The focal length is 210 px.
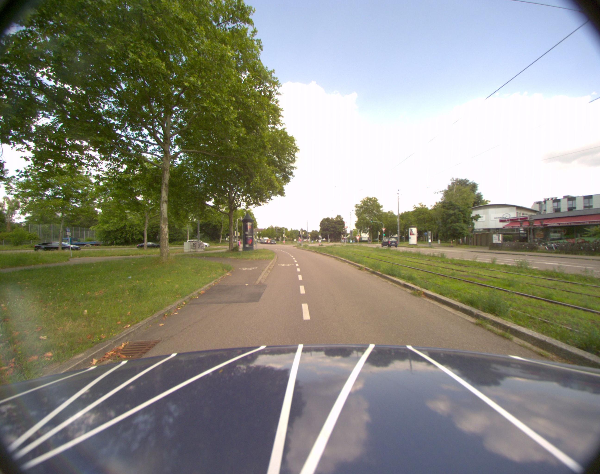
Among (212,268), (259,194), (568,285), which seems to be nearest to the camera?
(568,285)

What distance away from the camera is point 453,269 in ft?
35.4

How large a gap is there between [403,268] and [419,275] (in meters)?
2.12

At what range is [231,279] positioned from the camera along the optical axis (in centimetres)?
870

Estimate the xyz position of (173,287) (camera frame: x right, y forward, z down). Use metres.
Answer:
(-4.01, 6.60, 1.49)

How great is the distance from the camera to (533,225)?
24085 millimetres

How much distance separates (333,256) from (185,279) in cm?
1189

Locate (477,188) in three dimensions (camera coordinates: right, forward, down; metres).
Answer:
(47.59, 56.79, -13.66)

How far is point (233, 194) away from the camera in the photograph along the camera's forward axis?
22.7m

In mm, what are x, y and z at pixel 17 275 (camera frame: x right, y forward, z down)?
(-12495, 9290, 1605)

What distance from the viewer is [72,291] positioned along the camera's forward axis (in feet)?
19.4

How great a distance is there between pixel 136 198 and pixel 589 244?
3599 cm

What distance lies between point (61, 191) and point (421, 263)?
42.4 m

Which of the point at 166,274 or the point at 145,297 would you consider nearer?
the point at 145,297

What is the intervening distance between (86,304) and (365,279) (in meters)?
8.16

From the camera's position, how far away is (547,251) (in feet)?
67.9

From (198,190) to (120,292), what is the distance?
58.0ft

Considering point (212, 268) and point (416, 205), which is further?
point (416, 205)

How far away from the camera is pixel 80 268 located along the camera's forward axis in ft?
37.7

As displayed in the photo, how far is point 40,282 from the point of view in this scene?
7158mm

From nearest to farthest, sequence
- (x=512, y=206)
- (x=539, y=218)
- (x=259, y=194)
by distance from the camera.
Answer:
(x=259, y=194) → (x=539, y=218) → (x=512, y=206)

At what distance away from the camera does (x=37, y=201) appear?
1120 inches

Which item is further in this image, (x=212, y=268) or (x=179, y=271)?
(x=212, y=268)
